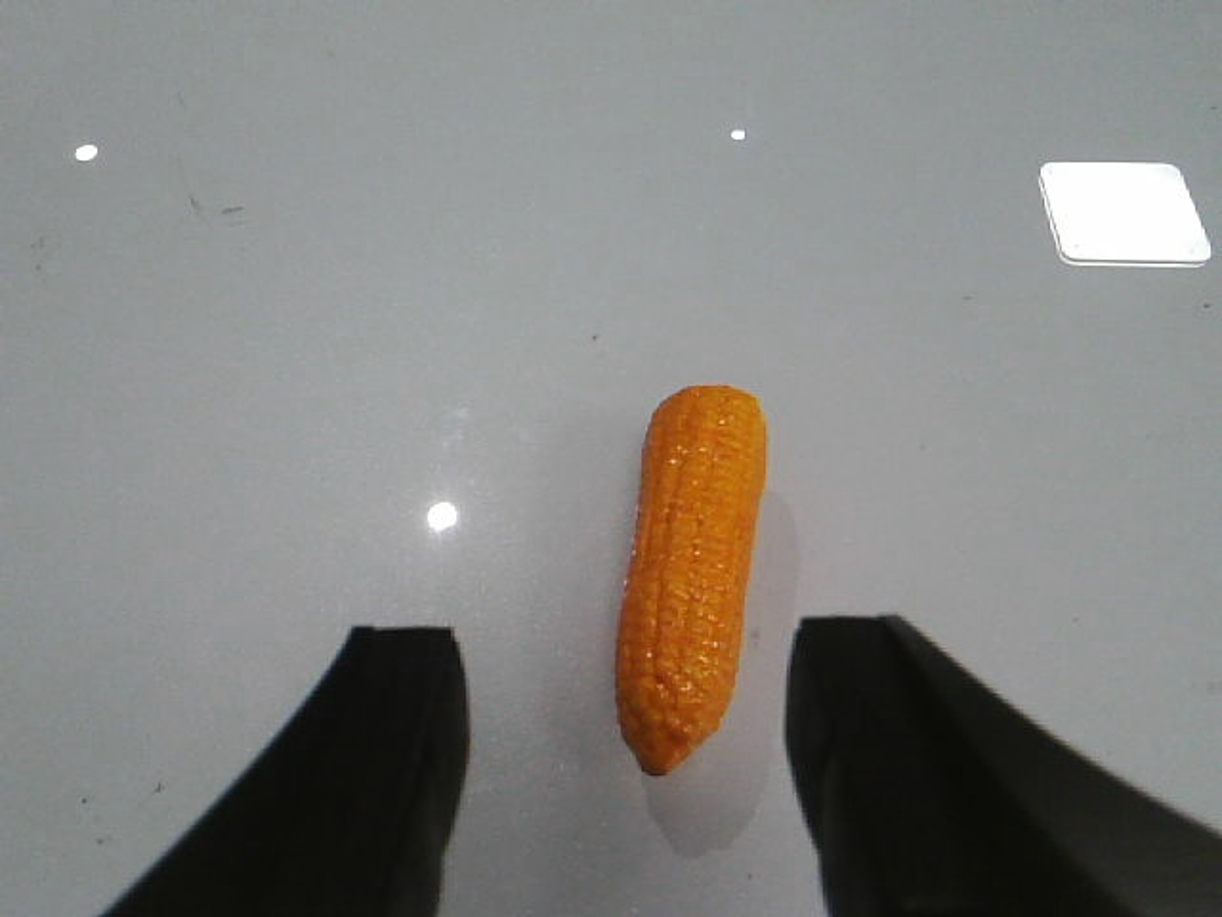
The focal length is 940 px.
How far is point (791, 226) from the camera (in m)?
0.440
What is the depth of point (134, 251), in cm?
45.1
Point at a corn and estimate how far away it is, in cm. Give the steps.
Position in the image: (707, 444)
Opposite edges: (662, 771), (714, 387)
Size in the image = √((714 − 662)² + (771 − 387)²) = 388 px
Actual size ≈ 12.8 cm
Depth = focal length × actual size / size in the image = 940 × 12.8 / 388 = 31.0 cm
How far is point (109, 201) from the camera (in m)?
0.474
